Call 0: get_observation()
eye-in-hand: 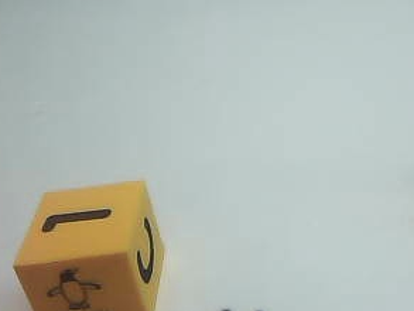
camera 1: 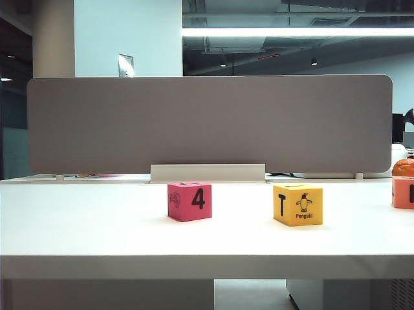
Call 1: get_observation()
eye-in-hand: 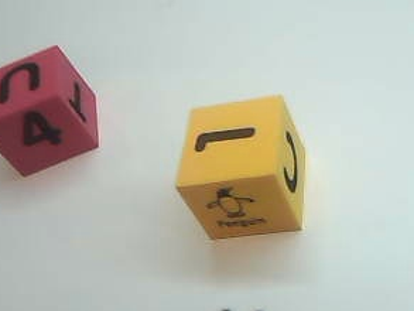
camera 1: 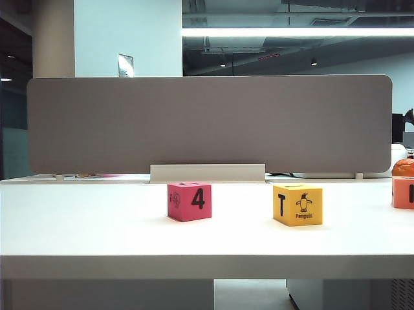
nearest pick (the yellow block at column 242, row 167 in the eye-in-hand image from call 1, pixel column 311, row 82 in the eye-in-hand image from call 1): The yellow block at column 242, row 167 in the eye-in-hand image from call 1.
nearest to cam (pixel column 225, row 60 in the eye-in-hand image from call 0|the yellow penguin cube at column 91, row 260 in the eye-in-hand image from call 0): The yellow penguin cube at column 91, row 260 in the eye-in-hand image from call 0.
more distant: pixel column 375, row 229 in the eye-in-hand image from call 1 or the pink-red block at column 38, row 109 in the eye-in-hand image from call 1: The pink-red block at column 38, row 109 in the eye-in-hand image from call 1.
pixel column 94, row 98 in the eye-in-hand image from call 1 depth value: 454 millimeters.
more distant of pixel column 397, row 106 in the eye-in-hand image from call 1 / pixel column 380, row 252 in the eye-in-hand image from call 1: Pixel column 397, row 106 in the eye-in-hand image from call 1.
